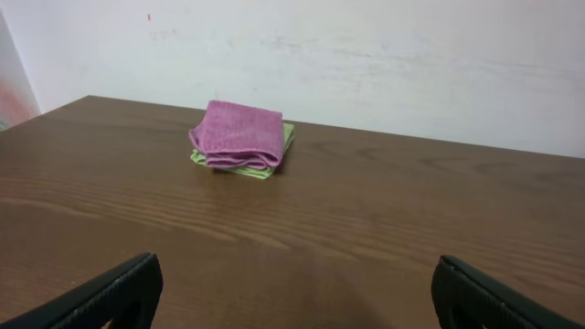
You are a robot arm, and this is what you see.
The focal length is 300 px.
Determine the left-right offset of the yellow-green cloth seen at [260, 174] from the fingertips. (Unit: millimetres) -> 50mm to the left
Determine the left-right offset of the purple cloth seen at [239, 136] from the fingertips. (Unit: millimetres) -> 80mm to the left
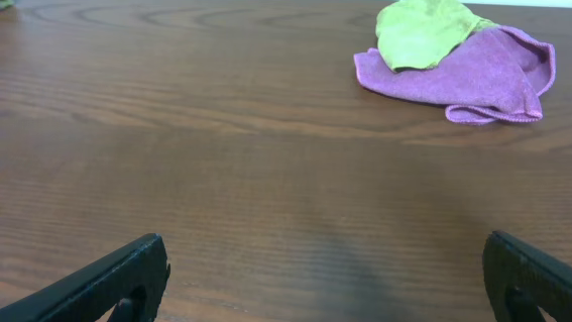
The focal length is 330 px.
Determine the left-right offset of the purple cloth seen at [489, 80] from the fingertips. (Unit: millimetres) -> 163mm to the right
Determine the left-right offset of the yellow-green cloth seen at [427, 23] from the fingertips. (Unit: millimetres) -> 134mm to the right
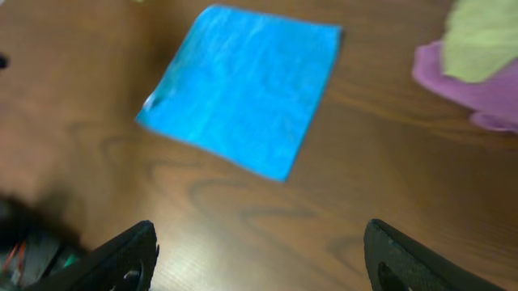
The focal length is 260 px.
Determine the left-right offset of the purple cloth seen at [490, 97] from the fingertips. (Unit: millimetres) -> 313mm to the right
